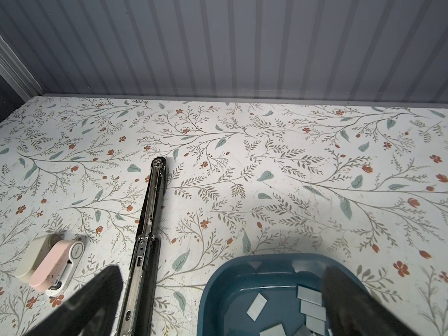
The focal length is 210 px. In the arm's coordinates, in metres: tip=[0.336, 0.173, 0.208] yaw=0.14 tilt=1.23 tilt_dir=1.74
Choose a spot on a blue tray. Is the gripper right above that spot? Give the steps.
Blue tray: at (270, 275)
Where the gripper would land: (237, 331)
Gap right in the image: about 0.044 m
Gap up in the image: about 0.048 m
Image right, in the arm's axes = (cos(yaw), sin(yaw)) = (cos(0.14), sin(0.14)) = (0.990, 0.140)
Image up, in the arm's axes = (-sin(yaw), cos(yaw)) = (-0.140, 0.990)
Move = gap right * image right + gap up * image up = 0.044 * (0.990, 0.140) + 0.048 * (-0.140, 0.990) = (0.037, 0.054) m
Goal = tip + move = (0.336, 0.173) + (0.037, 0.054) = (0.373, 0.227) m
Distance to move = sqrt(0.037^2 + 0.054^2) = 0.065 m
Lined up (within 0.02 m)? 0.065 >= 0.02, so no
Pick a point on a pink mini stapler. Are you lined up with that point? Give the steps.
Pink mini stapler: at (52, 275)
Where the gripper would land: (237, 331)
Gap right in the image: about -0.236 m
Gap up in the image: about 0.058 m
Image right, in the arm's axes = (cos(yaw), sin(yaw)) = (cos(0.14), sin(0.14)) = (0.990, 0.140)
Image up, in the arm's axes = (-sin(yaw), cos(yaw)) = (-0.140, 0.990)
Move = gap right * image right + gap up * image up = -0.236 * (0.990, 0.140) + 0.058 * (-0.140, 0.990) = (-0.242, 0.024) m
Goal = tip + move = (0.336, 0.173) + (-0.242, 0.024) = (0.094, 0.197) m
Distance to move = sqrt((-0.242)^2 + 0.024^2) = 0.243 m
Lined up (within 0.02 m)? 0.243 >= 0.02, so no
